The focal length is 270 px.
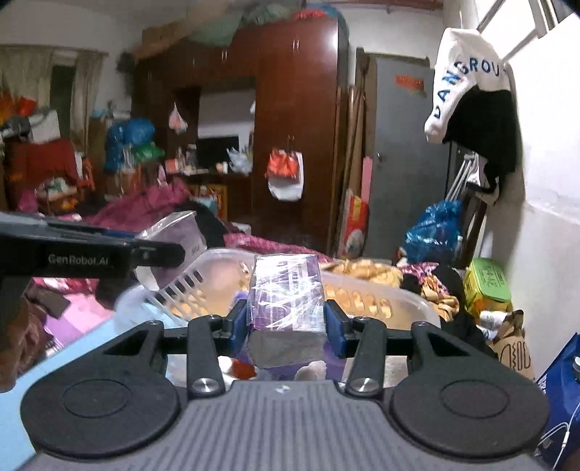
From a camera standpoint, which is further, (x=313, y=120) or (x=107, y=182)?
(x=107, y=182)

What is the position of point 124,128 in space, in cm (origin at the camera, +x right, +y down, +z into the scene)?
(-193.8, -136.0, 259.9)

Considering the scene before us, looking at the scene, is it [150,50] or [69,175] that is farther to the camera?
[150,50]

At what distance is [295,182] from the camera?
7.711ft

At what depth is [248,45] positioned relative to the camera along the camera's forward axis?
2159mm

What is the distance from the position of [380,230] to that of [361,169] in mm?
622

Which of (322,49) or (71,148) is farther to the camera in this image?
(71,148)

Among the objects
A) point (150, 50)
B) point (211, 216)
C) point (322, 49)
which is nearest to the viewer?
point (211, 216)

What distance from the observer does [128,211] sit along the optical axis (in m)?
1.235

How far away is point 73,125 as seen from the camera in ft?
7.930

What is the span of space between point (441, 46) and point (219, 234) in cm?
144.5

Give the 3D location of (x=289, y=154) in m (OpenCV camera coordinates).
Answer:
(0.025, -0.779, 2.329)

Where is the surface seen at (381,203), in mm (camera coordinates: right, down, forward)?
(915, -378, 2477)

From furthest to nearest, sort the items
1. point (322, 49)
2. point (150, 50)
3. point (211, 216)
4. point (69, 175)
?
point (150, 50) > point (69, 175) > point (322, 49) > point (211, 216)

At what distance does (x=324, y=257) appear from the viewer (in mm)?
1319

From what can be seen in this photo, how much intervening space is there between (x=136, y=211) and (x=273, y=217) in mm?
1491

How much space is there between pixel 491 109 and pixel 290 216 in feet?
6.357

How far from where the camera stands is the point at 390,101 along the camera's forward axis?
7.070 feet

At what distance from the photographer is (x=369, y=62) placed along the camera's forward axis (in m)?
2.246

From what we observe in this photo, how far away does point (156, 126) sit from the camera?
2828 mm

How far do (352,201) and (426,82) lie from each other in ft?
4.622

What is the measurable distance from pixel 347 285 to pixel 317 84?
7.550ft

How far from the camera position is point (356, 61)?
2.318 meters
